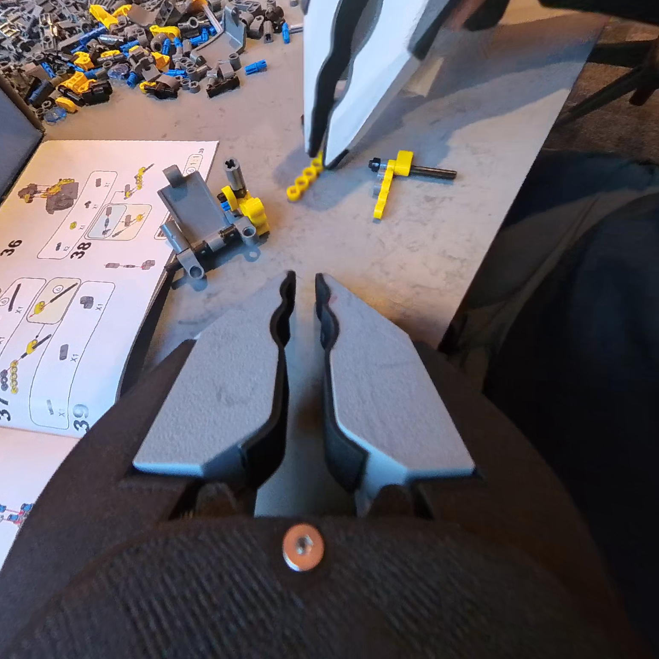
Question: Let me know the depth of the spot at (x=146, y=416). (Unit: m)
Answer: about 0.072 m

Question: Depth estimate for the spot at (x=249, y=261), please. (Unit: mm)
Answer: about 176 mm

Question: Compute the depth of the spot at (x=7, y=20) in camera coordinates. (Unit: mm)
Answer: about 269 mm

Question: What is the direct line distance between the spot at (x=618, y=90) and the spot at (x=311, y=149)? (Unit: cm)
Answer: about 119.7 cm

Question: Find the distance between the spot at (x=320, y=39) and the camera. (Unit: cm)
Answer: about 16.0 cm

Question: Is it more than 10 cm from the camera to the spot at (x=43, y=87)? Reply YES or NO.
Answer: YES

